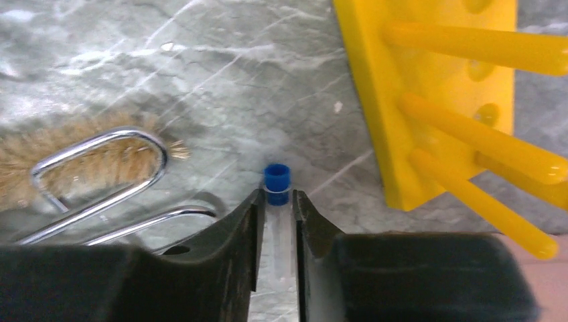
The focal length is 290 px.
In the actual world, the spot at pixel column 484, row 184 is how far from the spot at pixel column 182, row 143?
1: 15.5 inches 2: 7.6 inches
2
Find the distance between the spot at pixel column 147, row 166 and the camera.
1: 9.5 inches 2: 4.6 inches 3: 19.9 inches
2
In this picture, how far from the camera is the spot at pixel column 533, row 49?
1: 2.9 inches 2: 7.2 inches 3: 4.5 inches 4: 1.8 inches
1
